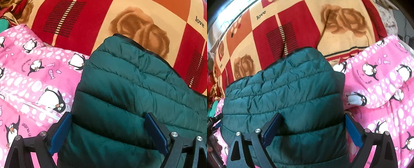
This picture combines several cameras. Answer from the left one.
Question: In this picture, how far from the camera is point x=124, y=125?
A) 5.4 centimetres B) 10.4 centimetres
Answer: B) 10.4 centimetres

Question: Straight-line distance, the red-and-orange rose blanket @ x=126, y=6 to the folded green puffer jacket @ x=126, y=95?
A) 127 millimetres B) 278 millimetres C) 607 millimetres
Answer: B) 278 millimetres

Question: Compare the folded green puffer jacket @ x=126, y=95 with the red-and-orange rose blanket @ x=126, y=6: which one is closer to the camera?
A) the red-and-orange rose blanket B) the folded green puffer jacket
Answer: B) the folded green puffer jacket

